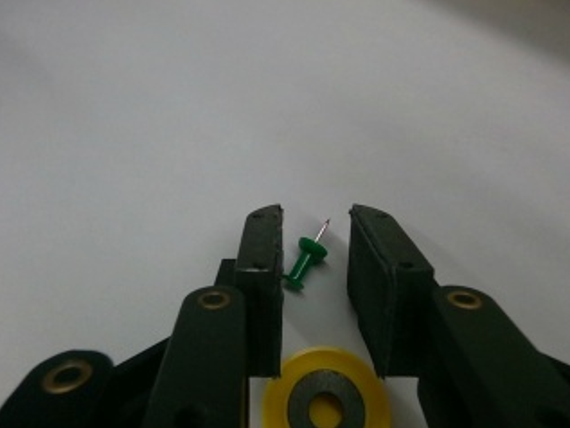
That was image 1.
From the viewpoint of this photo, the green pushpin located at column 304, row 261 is 11 centimetres away.
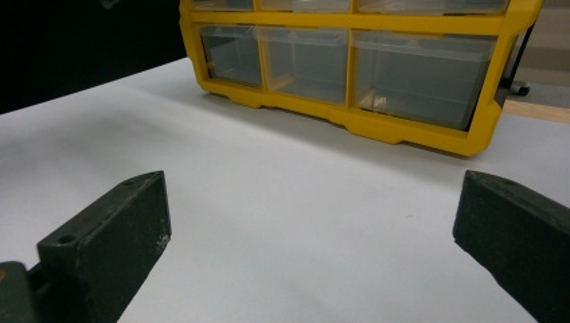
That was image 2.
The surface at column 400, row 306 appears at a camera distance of 16 centimetres.
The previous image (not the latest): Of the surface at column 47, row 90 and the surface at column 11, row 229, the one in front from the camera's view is the surface at column 11, row 229.
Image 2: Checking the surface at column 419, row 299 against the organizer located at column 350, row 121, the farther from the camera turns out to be the organizer located at column 350, row 121.
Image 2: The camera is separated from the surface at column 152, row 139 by 36 centimetres.
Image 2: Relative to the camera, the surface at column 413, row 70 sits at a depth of 27 centimetres.
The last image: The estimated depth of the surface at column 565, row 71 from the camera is 100 centimetres.
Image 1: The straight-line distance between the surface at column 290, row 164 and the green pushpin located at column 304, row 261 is 4 centimetres.
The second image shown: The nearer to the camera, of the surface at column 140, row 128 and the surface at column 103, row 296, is the surface at column 103, row 296.
